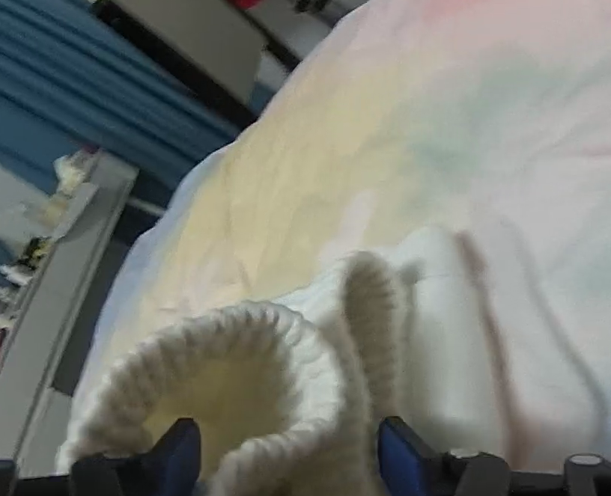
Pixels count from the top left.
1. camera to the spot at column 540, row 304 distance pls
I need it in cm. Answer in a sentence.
The camera is separated from the spot at column 540, row 304 by 18.2 cm.
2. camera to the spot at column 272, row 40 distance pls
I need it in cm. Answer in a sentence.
The camera is separated from the spot at column 272, row 40 by 120.3 cm.
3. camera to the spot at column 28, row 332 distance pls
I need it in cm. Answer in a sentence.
The camera is separated from the spot at column 28, row 332 by 142.1 cm.
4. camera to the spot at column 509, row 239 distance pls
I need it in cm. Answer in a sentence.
The camera is separated from the spot at column 509, row 239 by 21.0 cm.
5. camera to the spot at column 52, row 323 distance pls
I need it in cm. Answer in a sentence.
The camera is separated from the spot at column 52, row 323 by 148.6 cm.
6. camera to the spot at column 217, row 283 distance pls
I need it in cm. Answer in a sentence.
The camera is separated from the spot at column 217, row 283 by 45.2 cm.
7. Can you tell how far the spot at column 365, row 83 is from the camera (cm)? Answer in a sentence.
From the viewpoint of this photo, the spot at column 365, row 83 is 38.0 cm away.
